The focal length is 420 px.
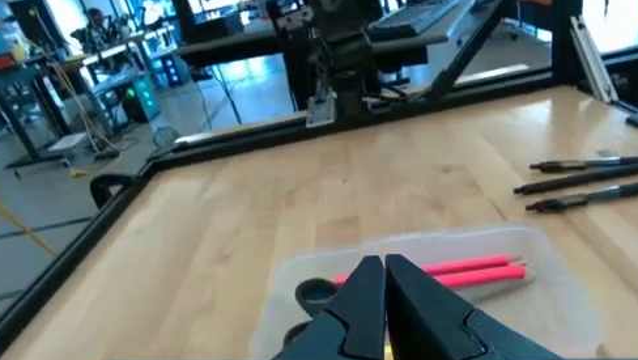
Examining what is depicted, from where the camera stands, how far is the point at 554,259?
332 mm

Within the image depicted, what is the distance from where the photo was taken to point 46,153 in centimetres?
400.5

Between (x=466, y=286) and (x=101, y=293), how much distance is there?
14.72 inches

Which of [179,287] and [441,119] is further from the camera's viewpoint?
[441,119]

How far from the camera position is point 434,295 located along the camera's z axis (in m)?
0.079

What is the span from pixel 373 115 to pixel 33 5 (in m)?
4.493

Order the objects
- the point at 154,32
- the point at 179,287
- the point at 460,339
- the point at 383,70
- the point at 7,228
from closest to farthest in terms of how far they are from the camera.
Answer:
the point at 460,339 → the point at 179,287 → the point at 383,70 → the point at 7,228 → the point at 154,32

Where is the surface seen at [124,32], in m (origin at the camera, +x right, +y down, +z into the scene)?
(-1.996, -1.521, 4.500)

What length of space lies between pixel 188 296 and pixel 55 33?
15.362 ft

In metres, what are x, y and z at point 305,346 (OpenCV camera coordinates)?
(-0.002, 0.024, 0.062)

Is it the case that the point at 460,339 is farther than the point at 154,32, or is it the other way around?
the point at 154,32

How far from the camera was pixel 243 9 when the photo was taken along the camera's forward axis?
48.81 inches

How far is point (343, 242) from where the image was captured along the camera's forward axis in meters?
0.432

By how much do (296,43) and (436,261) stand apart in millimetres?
883

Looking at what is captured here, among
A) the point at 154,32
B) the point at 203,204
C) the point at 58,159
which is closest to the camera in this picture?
the point at 203,204

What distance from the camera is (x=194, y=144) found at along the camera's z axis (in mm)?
807

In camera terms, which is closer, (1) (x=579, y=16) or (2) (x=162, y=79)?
(1) (x=579, y=16)

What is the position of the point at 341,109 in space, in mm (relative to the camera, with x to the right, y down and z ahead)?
(40, -120, 730)

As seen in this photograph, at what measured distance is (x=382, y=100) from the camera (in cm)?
74.7

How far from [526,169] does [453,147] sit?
0.381ft

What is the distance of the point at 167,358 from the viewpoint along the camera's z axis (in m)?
0.344

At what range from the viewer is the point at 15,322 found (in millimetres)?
431

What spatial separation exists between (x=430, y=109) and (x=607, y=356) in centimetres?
51.5
